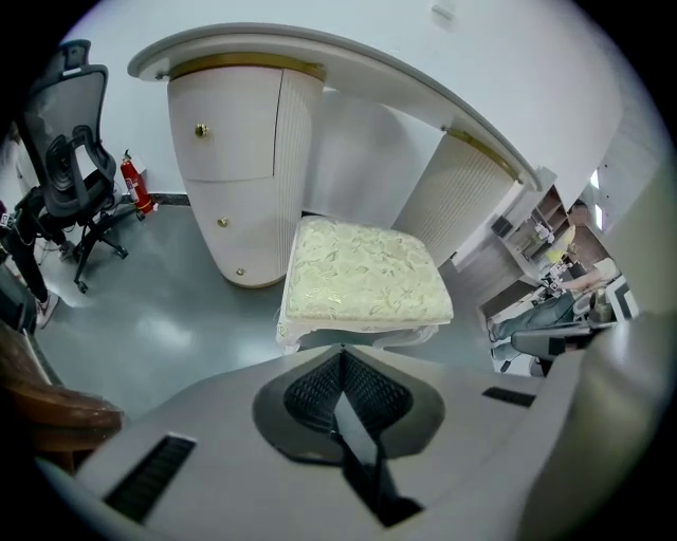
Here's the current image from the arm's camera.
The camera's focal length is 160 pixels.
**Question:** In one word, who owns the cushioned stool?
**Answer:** Unknown

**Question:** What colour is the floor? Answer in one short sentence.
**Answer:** The floor is grey.

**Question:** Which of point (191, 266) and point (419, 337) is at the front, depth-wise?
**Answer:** Point (419, 337).

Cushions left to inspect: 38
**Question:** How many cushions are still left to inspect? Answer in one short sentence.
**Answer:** There are 38 cushions left to inspect.

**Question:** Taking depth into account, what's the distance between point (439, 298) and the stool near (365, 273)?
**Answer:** About 185 millimetres.

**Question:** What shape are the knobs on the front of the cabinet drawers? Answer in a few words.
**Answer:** Small and round

